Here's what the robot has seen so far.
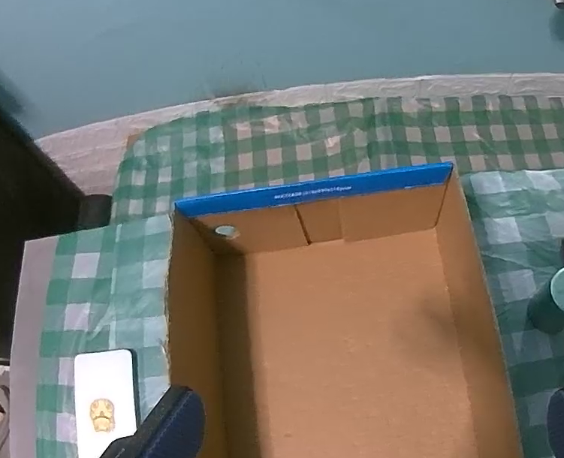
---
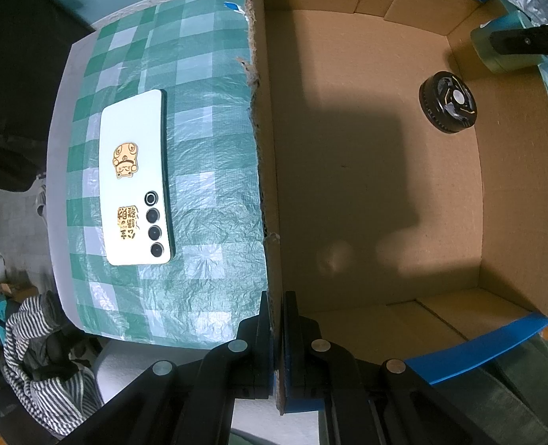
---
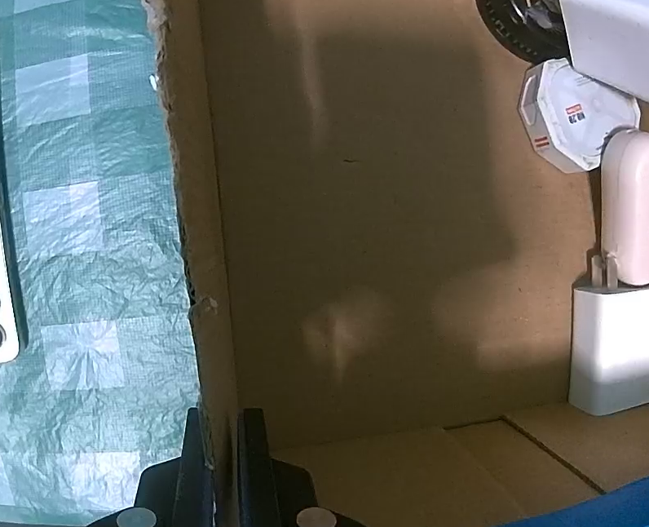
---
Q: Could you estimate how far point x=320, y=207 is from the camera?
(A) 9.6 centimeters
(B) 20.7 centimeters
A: (B)
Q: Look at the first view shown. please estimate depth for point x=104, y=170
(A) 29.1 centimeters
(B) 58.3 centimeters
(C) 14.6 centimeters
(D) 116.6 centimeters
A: (D)
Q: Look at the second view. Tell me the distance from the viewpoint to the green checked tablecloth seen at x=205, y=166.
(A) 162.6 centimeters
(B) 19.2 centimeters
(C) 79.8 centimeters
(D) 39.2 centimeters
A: (B)
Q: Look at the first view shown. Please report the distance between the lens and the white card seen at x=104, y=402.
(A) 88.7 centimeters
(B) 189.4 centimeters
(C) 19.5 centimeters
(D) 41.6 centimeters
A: (D)
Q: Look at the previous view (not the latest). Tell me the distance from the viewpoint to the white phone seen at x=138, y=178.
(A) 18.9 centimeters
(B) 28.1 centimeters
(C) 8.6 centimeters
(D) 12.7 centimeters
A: (A)
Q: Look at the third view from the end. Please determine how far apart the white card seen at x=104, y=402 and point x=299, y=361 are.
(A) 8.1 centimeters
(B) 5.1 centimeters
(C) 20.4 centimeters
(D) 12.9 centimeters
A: (C)
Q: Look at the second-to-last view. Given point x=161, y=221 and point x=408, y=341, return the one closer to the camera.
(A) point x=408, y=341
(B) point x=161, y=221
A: (A)
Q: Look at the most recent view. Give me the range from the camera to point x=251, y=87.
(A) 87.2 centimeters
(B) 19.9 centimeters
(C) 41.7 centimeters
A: (B)
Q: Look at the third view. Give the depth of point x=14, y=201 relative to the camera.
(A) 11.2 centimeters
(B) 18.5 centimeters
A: (B)
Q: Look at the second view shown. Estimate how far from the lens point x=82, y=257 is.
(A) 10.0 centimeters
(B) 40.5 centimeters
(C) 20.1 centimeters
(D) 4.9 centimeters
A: (C)
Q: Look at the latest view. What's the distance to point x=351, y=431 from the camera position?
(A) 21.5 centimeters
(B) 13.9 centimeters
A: (A)
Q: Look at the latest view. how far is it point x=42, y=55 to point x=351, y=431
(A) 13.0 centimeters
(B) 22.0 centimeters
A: (B)
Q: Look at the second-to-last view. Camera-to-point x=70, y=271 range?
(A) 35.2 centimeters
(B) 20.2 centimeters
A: (B)
